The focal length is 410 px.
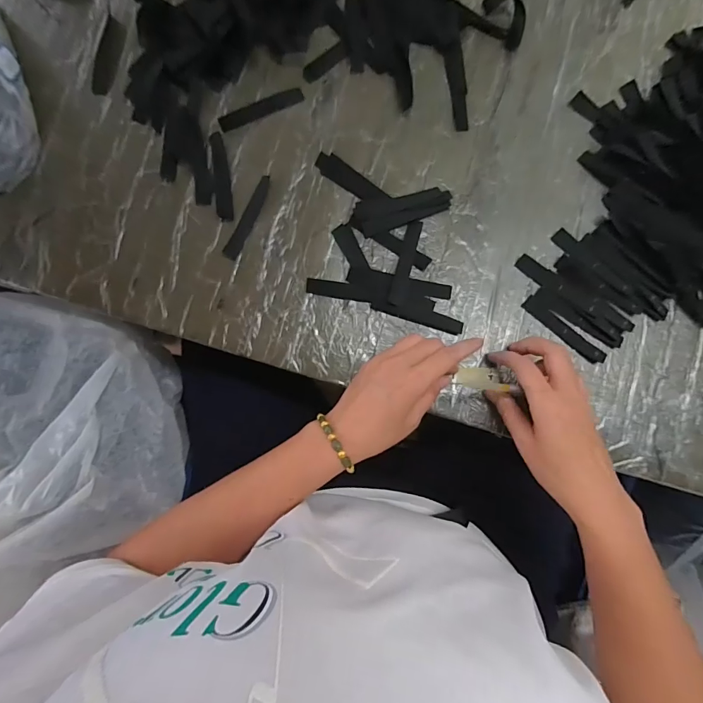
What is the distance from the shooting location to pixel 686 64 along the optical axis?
1.360ft

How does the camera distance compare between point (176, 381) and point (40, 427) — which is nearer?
point (40, 427)

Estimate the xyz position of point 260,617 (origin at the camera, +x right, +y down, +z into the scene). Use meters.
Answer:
(-0.043, 0.125, 0.190)

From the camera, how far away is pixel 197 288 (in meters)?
0.408

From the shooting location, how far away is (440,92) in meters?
0.427

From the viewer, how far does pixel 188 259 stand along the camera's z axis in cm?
41.2

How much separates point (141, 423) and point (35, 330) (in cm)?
15.4

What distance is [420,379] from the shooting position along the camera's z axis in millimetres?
331

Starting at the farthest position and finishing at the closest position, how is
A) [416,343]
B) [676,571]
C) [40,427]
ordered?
[676,571] → [40,427] → [416,343]

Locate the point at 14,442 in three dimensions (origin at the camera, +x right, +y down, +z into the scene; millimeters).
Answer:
(-330, 89, 398)

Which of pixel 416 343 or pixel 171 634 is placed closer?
pixel 171 634

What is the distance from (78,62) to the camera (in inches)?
17.18

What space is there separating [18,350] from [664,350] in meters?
0.660

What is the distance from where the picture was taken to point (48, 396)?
16.18 inches

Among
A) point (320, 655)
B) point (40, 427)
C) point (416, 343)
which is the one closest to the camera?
point (320, 655)

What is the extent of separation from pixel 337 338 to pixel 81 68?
40.2cm

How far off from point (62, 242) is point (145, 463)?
0.244 m

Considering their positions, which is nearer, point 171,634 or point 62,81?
point 171,634

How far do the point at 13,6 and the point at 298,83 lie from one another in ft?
1.047

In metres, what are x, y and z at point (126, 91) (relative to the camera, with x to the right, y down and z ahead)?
(-0.238, -0.275, 0.431)

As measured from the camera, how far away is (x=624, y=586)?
0.294 m

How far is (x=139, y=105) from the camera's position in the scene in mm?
429

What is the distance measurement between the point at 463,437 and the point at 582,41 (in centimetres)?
48.7
